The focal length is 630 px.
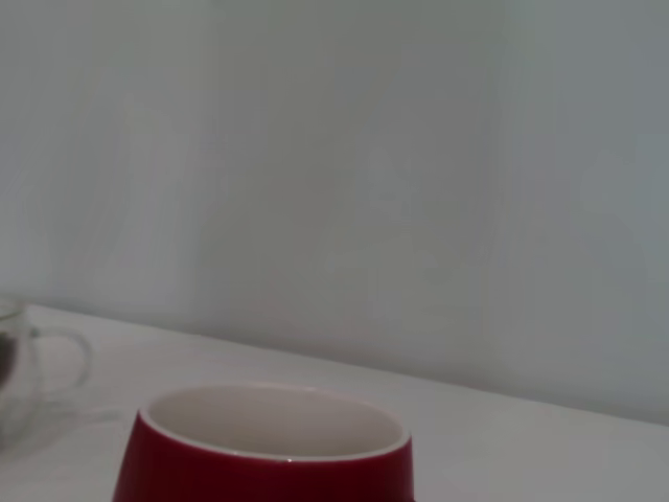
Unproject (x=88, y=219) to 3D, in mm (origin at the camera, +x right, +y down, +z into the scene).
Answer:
(-233, -31, 587)

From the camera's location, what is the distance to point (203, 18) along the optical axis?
20.09 inches

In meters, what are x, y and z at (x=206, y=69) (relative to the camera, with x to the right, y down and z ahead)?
(-0.110, -0.149, 0.520)

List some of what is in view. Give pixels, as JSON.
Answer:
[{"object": "glass", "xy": [25, 365]}]

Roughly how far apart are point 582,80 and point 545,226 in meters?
0.104

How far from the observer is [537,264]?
0.470 meters

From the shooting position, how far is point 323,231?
1.699 ft

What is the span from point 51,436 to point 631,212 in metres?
0.404

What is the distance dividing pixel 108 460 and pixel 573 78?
383 millimetres

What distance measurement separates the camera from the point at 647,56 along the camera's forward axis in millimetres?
420

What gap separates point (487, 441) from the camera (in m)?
0.408

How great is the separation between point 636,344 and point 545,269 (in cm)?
8.2

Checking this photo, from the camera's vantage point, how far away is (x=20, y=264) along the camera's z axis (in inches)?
24.58

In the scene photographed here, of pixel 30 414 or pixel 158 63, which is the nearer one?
pixel 30 414

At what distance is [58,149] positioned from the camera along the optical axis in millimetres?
582

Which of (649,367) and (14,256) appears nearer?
(649,367)

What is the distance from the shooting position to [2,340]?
0.353 m
